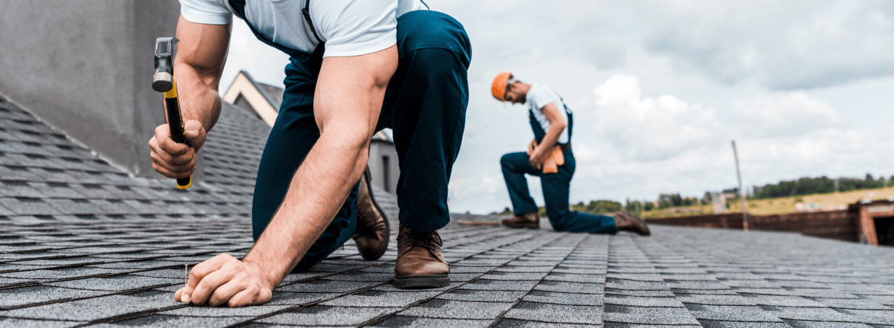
What distance is the blue work pants near 403,112 from the camera at? Around 1.38 m.
Next: depth of the roofing worker near 550,165 minus depth of the spot at 369,223. Around 2.00 m.
Tell me how far into the scene the spot at 159,8 sits, measured from the camera. Around 3.69 m.
